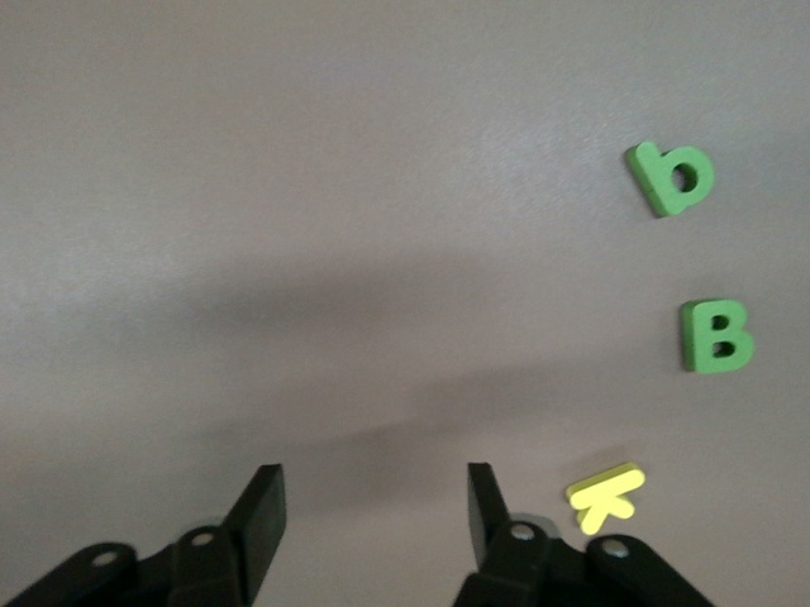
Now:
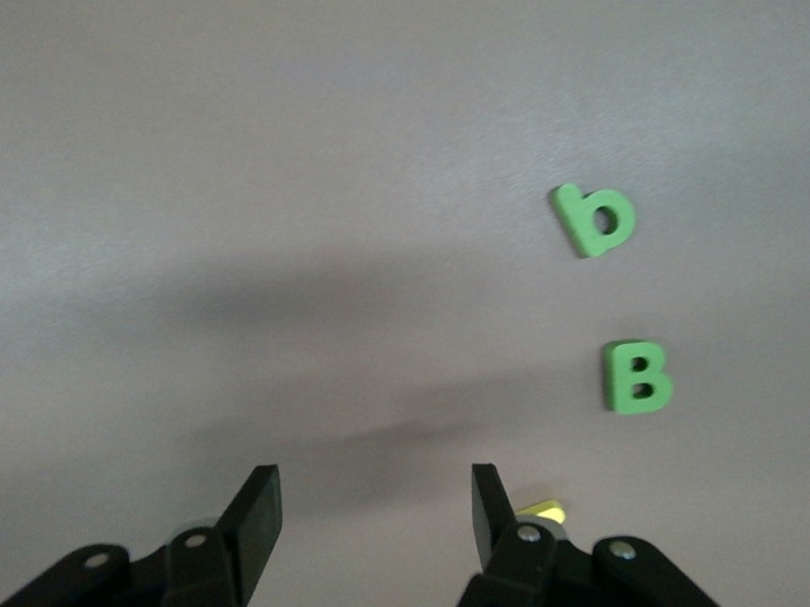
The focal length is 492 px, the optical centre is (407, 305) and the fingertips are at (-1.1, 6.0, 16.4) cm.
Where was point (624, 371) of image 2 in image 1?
[704, 330]
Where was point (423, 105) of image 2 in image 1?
[498, 69]
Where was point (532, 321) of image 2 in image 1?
[608, 283]
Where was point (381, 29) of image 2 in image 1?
out of view
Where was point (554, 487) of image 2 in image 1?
[632, 449]
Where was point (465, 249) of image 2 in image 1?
[540, 213]
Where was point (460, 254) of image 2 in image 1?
[535, 218]
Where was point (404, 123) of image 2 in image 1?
[479, 87]
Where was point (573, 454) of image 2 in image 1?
[651, 416]
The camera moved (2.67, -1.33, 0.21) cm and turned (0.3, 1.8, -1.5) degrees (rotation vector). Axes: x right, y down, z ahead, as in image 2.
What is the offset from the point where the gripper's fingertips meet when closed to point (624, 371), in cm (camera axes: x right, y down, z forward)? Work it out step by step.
In image 1: (704, 330)
Lens distortion: small
Without the rotation = (704, 330) rotated by (-0.3, -1.8, 1.5) degrees = (683, 340)
Disparity in x = 683 - 624 = 59 px
Pixels from centre = 683 - 407 = 276 px
Depth = (focal length · move right - pixels from centre · move ahead) / disparity = (492 · 2.67 - 276 · 0.21) / 59 = (1313.64 - 57.96) / 59 = 1255.68 / 59 = 21.3 cm
Right of the camera = (x - centre x) · depth / focal length = (624 - 407) · 21.3 / 492 = 9.4 cm
Down from the camera = (y - centre y) · depth / focal length = (371 - 305) · 21.3 / 492 = 2.9 cm
Offset = (right, down, depth) - fingertips = (9.4, 2.9, 21.3) - (-1.1, 6.0, 16.4) = (10.5, -3.1, 4.9) cm
Between the fingers? no
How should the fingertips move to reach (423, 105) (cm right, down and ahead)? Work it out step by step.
In image 1: (498, 69)
Lens distortion: small
Without the rotation = (498, 69) rotated by (-0.3, -1.8, 1.5) degrees = (488, 76)
Disparity in x = 488 - 423 = 65 px
Pixels from centre = 488 - 407 = 81 px
Depth = (focal length · move right - pixels from centre · move ahead) / disparity = (492 · 2.67 - 81 · 0.21) / 65 = (1313.64 - 17.01) / 65 = 1296.63 / 65 = 19.9 cm
Right of the camera = (x - centre x) · depth / focal length = (423 - 407) · 19.9 / 492 = 0.6 cm
Down from the camera = (y - centre y) · depth / focal length = (105 - 305) · 19.9 / 492 = -8.1 cm
Offset = (right, down, depth) - fingertips = (0.6, -8.1, 19.9) - (-1.1, 6.0, 16.4) = (1.7, -14.1, 3.5) cm
Between the fingers? no
